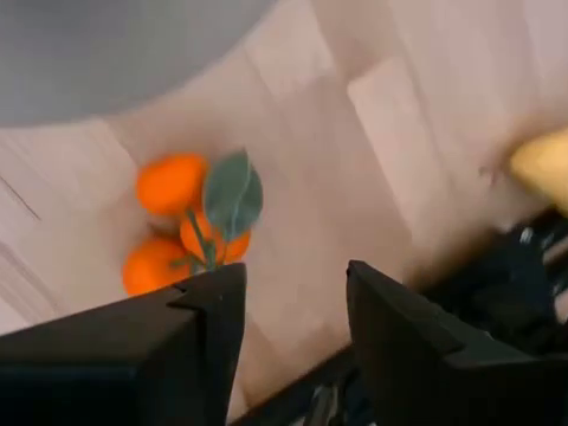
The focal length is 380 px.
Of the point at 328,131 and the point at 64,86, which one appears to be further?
the point at 328,131

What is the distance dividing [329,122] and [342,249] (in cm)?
9.8

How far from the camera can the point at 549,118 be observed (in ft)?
1.036

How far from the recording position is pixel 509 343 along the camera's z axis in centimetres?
28.1

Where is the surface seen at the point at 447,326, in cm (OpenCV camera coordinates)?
(2.9, 2.0, 6.9)

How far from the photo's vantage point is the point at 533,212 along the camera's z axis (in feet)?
1.129

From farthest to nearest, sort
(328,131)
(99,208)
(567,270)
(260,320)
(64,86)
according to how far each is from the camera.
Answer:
(567,270) → (260,320) → (328,131) → (99,208) → (64,86)

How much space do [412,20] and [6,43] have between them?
0.807ft

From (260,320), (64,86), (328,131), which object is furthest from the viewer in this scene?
(260,320)

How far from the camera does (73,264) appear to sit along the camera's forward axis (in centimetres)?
24.3

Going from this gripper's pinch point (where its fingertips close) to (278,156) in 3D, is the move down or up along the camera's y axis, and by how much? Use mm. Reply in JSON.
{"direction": "up", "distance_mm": 57}

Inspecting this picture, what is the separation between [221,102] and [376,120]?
110 millimetres

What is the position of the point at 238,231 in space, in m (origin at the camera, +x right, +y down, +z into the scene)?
(-0.027, 0.011, 0.224)

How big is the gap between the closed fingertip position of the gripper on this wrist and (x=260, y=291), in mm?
188

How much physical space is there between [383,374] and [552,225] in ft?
1.086

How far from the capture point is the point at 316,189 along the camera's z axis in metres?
0.278

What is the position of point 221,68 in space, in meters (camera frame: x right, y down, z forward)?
(-0.039, -0.089, 0.233)

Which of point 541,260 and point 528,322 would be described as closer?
point 528,322

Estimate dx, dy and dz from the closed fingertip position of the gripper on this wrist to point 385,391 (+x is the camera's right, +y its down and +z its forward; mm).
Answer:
(18, 20, -27)

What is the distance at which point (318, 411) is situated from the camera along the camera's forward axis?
31.4 cm

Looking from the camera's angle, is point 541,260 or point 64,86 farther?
point 541,260

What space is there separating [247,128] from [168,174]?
0.064 m

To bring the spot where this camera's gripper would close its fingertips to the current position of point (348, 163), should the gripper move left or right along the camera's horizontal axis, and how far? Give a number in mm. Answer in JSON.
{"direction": "right", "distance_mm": 42}

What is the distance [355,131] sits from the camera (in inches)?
10.73

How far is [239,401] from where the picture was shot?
1.043 feet

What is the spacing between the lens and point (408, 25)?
0.258 metres

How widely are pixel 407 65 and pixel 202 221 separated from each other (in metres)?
0.176
